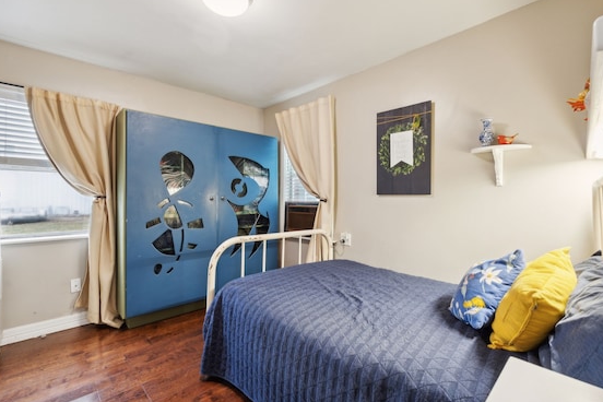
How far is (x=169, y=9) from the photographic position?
1.75 meters

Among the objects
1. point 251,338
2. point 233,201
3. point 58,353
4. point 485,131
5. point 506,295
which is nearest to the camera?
point 506,295

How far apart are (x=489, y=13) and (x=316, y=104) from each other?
1.54m

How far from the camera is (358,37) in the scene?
199 centimetres

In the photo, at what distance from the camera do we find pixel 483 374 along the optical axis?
791 millimetres

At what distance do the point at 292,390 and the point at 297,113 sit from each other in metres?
2.52

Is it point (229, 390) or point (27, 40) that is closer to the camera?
point (229, 390)

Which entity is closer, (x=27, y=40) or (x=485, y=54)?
(x=485, y=54)

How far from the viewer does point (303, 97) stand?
10.1 ft

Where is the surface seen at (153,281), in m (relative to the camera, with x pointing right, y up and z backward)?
(-1.27, -0.70, -2.49)

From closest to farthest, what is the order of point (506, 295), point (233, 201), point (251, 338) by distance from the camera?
point (506, 295), point (251, 338), point (233, 201)

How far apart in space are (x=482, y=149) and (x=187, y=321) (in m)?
2.74

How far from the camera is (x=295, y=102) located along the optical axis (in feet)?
10.4

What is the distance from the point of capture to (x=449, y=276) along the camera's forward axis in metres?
1.90

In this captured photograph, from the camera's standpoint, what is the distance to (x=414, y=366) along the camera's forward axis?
33.7 inches

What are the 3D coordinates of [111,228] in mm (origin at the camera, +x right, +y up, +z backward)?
(-1634, -243, -2531)

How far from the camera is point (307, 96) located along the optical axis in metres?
3.02

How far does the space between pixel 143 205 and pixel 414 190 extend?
2236 mm

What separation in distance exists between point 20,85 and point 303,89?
230 centimetres

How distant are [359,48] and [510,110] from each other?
1.15 m

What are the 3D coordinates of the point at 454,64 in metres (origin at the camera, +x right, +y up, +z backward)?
(1.08, 0.95, -1.89)

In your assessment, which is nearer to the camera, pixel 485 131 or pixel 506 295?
pixel 506 295

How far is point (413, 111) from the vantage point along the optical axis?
2.10m
